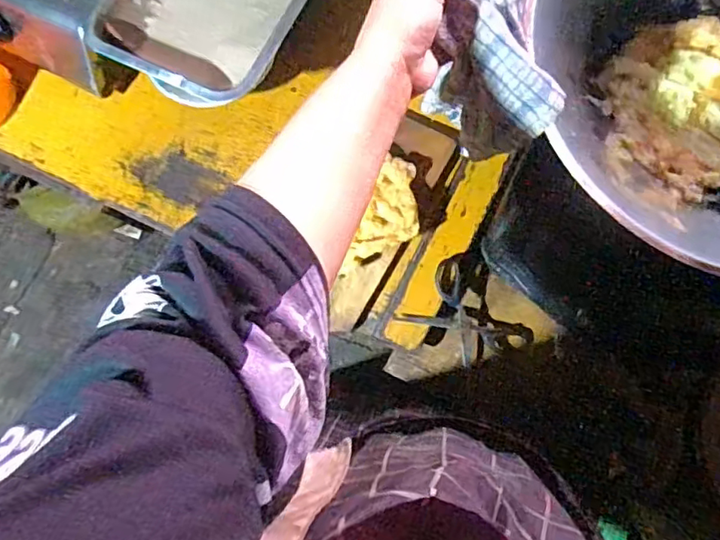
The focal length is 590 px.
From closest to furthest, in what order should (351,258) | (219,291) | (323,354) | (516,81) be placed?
1. (219,291)
2. (323,354)
3. (516,81)
4. (351,258)

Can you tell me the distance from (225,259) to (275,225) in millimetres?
38

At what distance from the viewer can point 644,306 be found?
649mm

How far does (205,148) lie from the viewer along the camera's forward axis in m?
0.747

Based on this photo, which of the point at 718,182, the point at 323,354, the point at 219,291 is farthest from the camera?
the point at 718,182

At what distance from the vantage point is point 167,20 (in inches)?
26.36

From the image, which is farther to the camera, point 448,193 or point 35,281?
point 35,281

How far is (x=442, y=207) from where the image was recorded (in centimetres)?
67.5

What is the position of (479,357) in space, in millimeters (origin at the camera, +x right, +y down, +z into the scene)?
(141, 101, 676)

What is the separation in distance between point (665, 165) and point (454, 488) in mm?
414

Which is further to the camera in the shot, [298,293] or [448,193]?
[448,193]

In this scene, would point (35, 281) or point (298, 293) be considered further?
point (35, 281)

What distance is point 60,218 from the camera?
1347 millimetres

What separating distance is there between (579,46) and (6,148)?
2.294 feet

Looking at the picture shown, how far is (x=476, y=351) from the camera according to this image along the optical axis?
675 millimetres

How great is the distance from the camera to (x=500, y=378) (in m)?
0.680

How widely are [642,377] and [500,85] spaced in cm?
41.2

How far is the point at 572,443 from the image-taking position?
67.2cm

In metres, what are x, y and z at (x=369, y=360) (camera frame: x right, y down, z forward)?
(0.013, 0.104, 0.680)

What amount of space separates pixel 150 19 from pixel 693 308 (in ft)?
2.260

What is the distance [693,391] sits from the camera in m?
0.647

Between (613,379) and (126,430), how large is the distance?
1.907 feet

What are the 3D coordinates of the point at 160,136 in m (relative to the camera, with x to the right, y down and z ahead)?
(-0.246, -0.167, 0.752)
